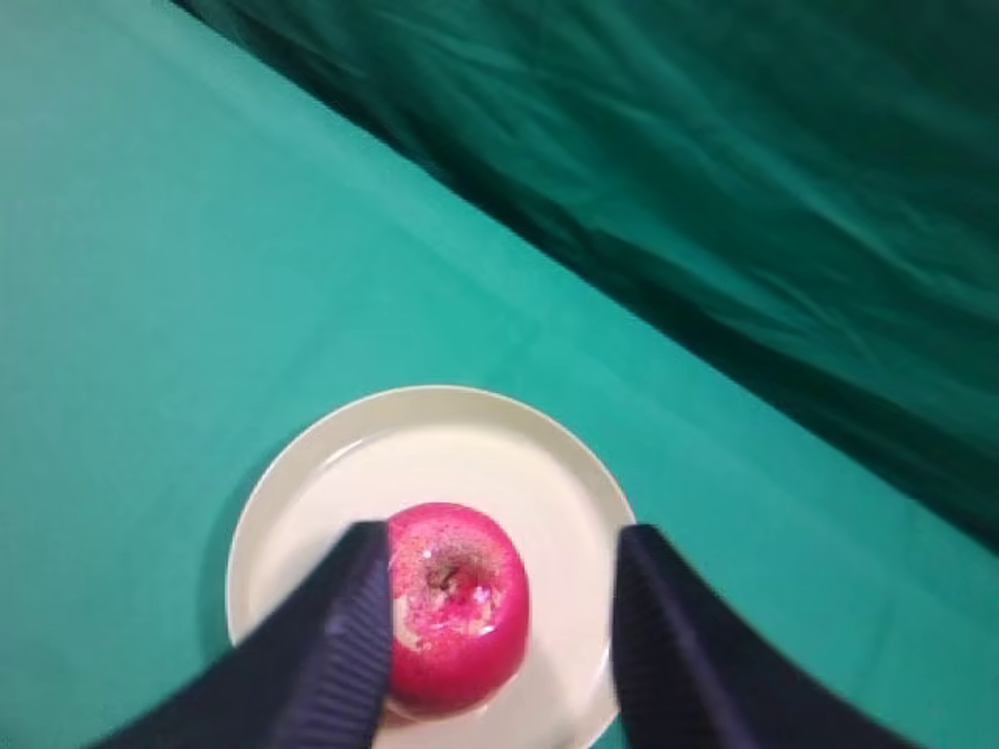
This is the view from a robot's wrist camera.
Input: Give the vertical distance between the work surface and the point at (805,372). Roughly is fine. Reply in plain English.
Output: Its height is 0 inches.
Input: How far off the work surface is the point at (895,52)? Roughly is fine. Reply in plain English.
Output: It's 7 inches up.
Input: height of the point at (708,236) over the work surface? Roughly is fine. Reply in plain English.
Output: It's 2 inches up.
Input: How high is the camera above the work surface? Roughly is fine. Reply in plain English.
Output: The camera is at 14 inches.
